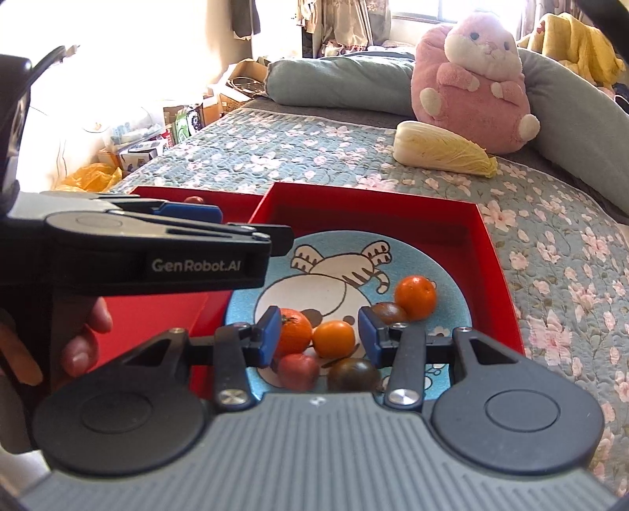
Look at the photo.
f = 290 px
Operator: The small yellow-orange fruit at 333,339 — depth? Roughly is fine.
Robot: ~8 inches
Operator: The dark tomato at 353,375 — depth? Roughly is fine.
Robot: ~7 inches
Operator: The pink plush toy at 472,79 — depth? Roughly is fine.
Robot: ~19 inches
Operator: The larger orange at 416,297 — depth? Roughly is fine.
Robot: ~9 inches
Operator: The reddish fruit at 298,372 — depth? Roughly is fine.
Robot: ~7 inches
